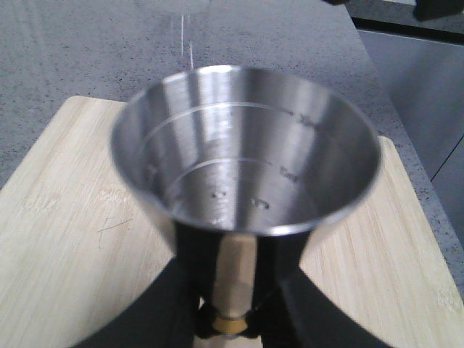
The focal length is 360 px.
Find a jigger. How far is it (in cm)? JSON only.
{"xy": [251, 159], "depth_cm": 10.1}
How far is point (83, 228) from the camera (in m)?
0.211
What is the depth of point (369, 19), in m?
0.705
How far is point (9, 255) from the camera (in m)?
0.191
